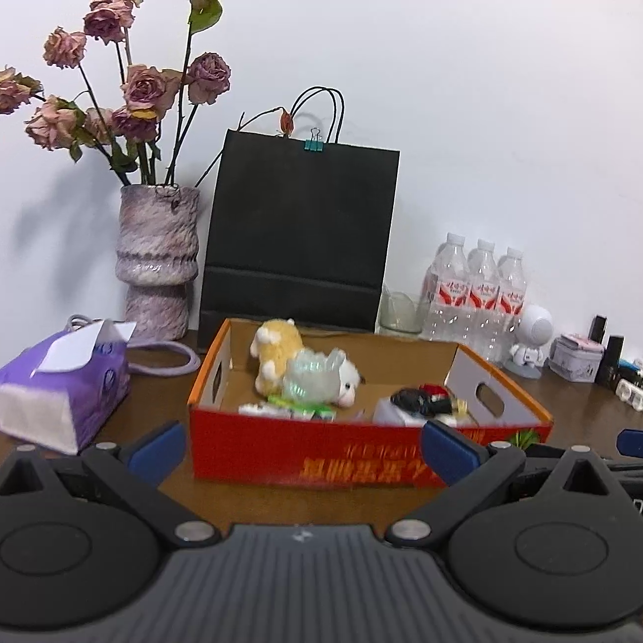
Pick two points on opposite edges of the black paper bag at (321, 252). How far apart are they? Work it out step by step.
Actual size ≈ 25.2 cm
Opposite edges: (208, 238), (385, 260)
Size in the image = √((385 - 208)² + (260 - 238)²) = 178 px
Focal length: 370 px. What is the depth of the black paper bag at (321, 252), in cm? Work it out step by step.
Distance from the camera = focal length · actual size / size in the image = 370 · 25.2 / 178 = 52.4 cm
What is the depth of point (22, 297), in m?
0.63
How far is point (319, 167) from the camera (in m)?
0.49
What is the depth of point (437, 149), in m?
0.57
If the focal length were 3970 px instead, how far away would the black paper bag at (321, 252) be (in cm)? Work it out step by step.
Distance from the camera = focal length · actual size / size in the image = 3970 · 25.2 / 178 = 562.0 cm
